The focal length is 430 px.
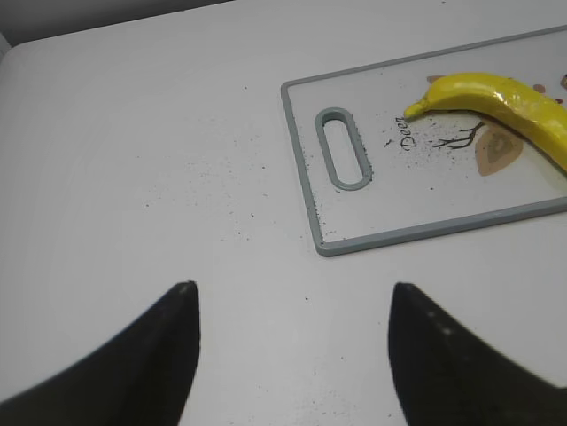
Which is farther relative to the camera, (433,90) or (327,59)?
(327,59)

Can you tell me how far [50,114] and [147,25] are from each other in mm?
187

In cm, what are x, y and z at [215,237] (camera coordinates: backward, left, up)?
(-39.2, 6.4, -3.4)

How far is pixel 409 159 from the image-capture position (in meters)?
0.41

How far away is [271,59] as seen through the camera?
0.53m

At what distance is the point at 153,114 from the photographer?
0.50 metres

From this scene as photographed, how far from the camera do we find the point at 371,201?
386 millimetres

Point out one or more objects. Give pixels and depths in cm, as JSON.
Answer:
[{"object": "board", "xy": [310, 177], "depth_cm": 41.2}]

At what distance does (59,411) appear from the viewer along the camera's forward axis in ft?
0.21

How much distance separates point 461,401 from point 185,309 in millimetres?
62

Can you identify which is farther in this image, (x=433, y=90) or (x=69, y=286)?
(x=433, y=90)

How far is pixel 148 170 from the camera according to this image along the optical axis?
450 millimetres

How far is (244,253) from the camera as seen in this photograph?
37.9 cm

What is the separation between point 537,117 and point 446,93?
0.08m

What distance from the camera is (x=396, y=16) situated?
21.66 inches

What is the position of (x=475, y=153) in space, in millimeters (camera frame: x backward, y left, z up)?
(-403, -173, 42)

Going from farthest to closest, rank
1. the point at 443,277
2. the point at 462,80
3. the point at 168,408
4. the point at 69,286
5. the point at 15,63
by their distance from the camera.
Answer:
the point at 15,63 → the point at 462,80 → the point at 69,286 → the point at 443,277 → the point at 168,408

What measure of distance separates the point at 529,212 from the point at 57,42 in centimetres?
62.3
